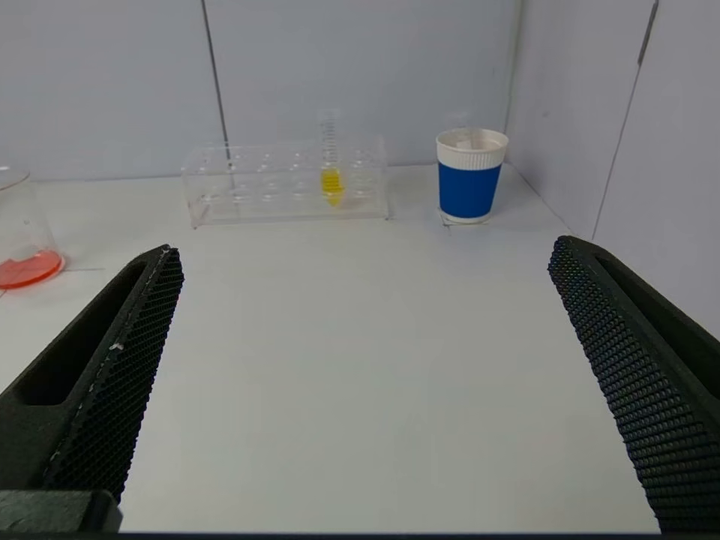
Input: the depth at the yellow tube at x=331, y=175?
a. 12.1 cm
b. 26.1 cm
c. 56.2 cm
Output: c
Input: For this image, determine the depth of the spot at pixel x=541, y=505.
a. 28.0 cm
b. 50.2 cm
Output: a
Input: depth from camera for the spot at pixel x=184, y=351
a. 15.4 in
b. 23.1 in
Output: a
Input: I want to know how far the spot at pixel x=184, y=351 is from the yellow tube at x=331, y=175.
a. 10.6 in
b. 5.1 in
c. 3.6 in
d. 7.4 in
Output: a
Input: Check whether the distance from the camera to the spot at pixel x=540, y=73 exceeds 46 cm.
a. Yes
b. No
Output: a
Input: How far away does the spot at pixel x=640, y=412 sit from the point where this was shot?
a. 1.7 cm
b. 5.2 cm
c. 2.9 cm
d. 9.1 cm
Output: d
